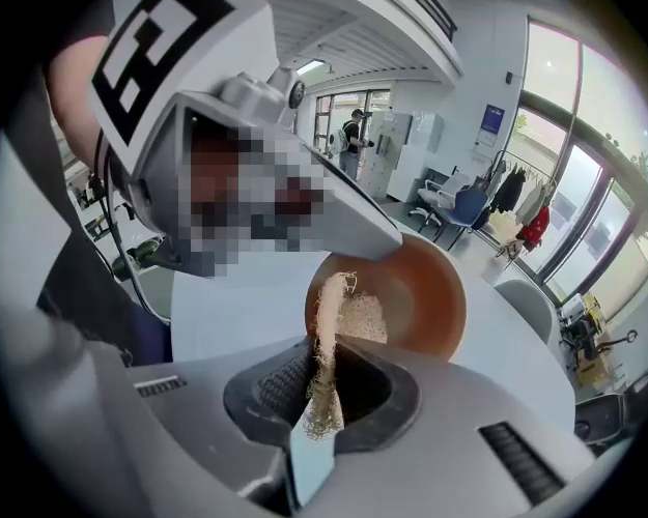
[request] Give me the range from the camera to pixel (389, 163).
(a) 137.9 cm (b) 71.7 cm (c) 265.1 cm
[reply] (c) 265.1 cm
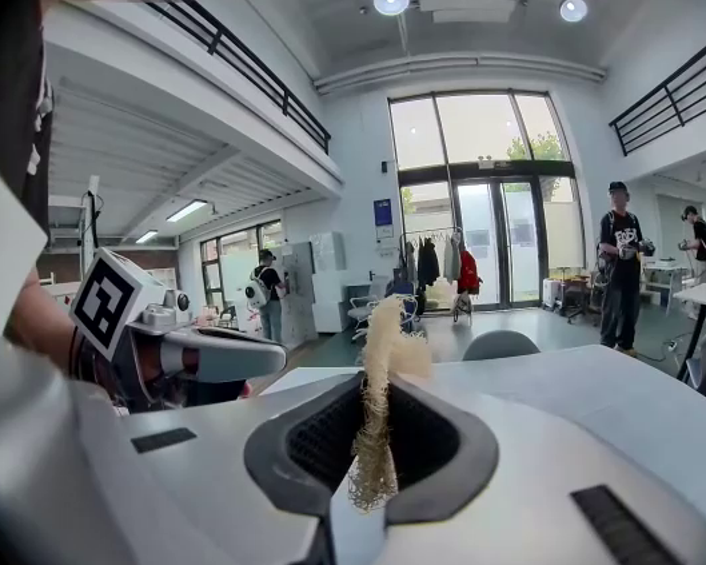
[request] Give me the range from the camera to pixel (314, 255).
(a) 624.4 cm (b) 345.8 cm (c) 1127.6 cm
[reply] (b) 345.8 cm
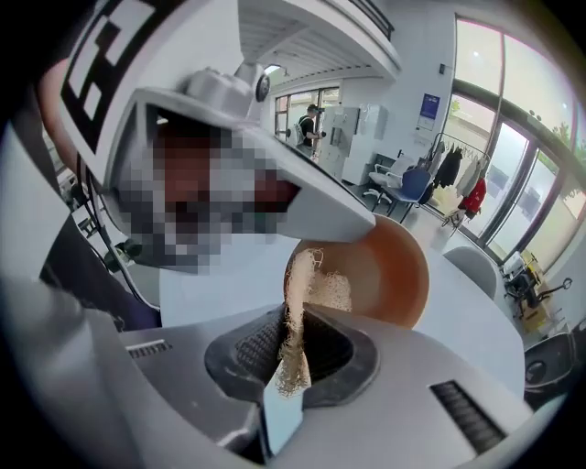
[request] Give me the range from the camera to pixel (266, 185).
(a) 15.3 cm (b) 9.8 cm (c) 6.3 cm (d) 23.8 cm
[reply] (c) 6.3 cm
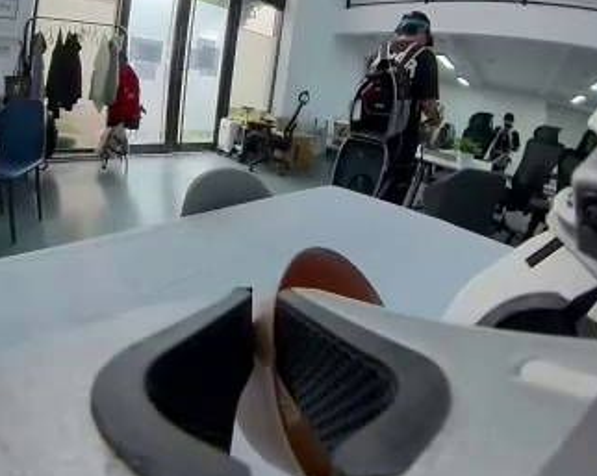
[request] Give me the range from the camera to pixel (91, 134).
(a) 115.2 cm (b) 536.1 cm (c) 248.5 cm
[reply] (c) 248.5 cm
